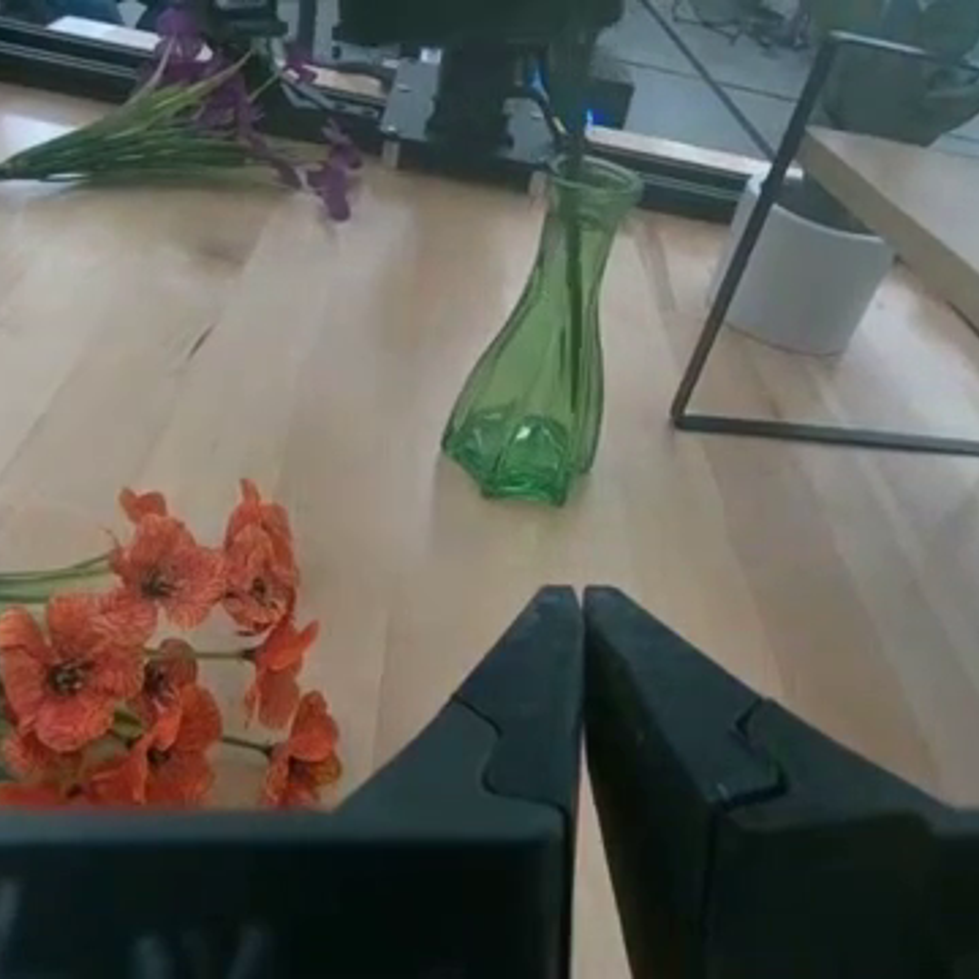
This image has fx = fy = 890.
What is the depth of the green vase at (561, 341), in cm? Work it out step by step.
Physical size ≈ 13.4 cm
Opposite edges: (497, 495), (632, 171)
Apparent size = √((632 − 497)² + (495 − 171)²) = 351 px
Depth = focal length × physical size ÷ apparent size = 890 × 13.4 ÷ 351 = 34.0 cm
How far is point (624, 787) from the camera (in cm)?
8.6
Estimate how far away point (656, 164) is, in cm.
68.4
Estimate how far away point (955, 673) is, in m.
0.337
